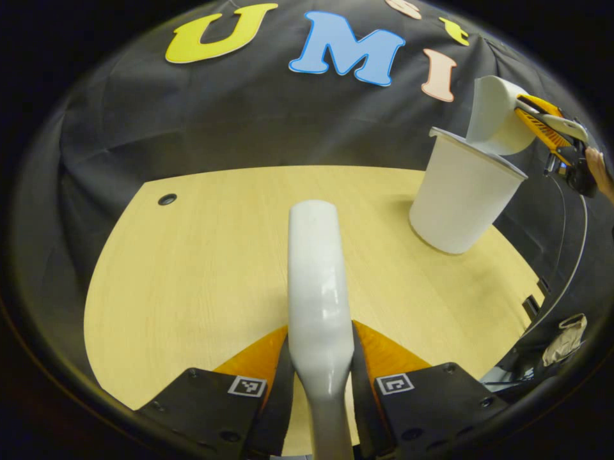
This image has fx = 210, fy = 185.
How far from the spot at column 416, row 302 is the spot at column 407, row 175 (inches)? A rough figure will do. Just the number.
23
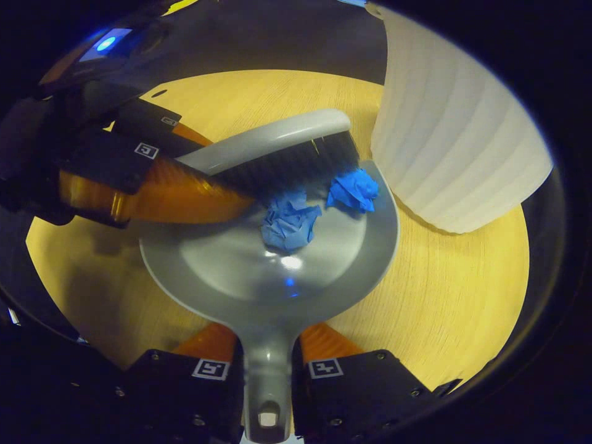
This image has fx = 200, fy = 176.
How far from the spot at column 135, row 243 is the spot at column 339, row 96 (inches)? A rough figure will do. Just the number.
17
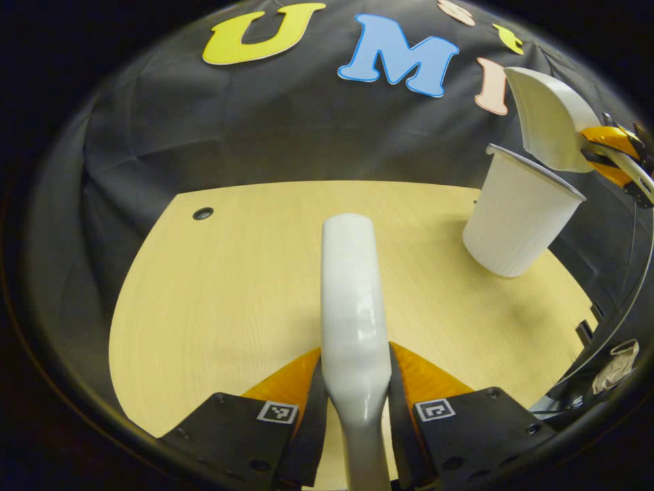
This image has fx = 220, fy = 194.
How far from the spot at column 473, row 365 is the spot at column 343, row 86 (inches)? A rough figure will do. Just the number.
29
